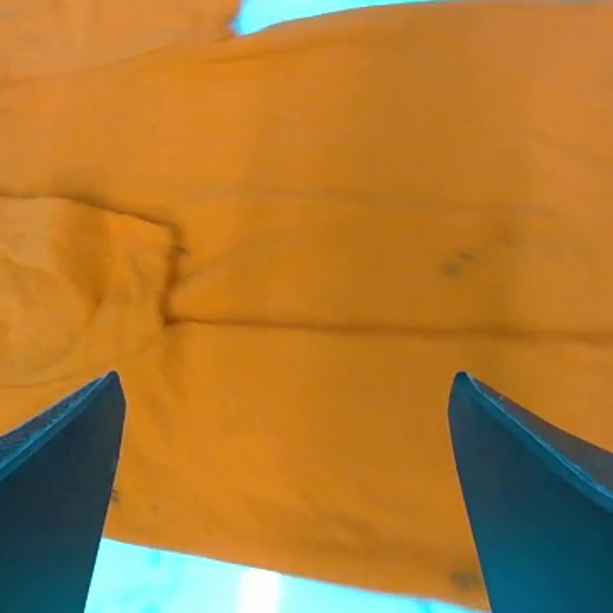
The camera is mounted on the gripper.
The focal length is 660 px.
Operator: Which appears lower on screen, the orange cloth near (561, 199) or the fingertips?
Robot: The fingertips
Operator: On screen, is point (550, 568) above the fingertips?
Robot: No
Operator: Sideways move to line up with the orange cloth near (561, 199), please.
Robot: Right by 13.2 cm
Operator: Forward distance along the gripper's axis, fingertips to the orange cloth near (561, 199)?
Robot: About 15.9 cm
